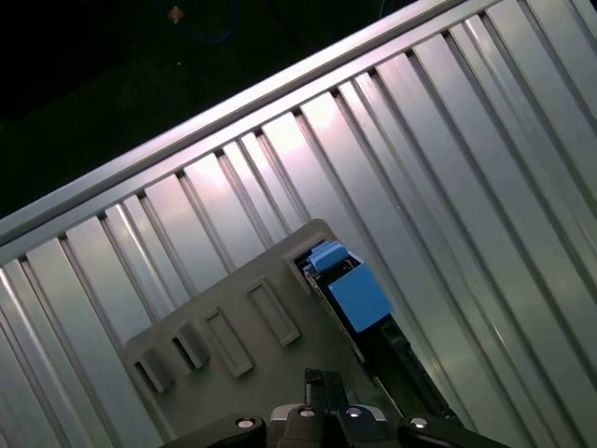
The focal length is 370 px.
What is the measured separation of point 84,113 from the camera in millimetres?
1131

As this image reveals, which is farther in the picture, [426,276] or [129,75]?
[129,75]

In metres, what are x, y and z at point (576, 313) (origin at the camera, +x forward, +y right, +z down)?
(0.333, 0.254, 0.077)

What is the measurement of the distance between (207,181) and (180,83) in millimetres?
954

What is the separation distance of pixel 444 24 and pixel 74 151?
1143 mm

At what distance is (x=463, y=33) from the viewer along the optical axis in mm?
343

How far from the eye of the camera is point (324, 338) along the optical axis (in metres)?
0.318

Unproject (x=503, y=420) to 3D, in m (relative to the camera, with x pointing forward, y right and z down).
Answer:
(0.327, 0.183, 0.172)

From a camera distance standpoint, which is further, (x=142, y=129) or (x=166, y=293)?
(x=142, y=129)

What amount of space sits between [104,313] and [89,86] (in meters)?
1.073

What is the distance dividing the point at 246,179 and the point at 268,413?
0.671 ft

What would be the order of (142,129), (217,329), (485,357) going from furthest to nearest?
(142,129) > (485,357) > (217,329)

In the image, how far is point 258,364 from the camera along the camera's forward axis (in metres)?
0.316

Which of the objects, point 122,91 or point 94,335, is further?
point 122,91

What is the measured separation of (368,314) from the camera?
6.74 inches

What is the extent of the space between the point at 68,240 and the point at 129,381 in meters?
0.136

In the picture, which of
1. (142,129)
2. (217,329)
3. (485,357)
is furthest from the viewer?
(142,129)

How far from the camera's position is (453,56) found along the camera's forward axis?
0.341m

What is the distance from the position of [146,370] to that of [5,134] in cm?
121.0

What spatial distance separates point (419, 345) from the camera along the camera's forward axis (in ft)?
1.074

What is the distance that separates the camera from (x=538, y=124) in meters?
0.340

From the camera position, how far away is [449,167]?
0.337 m

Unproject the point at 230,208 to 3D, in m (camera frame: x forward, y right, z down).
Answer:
(0.330, -0.061, -0.018)
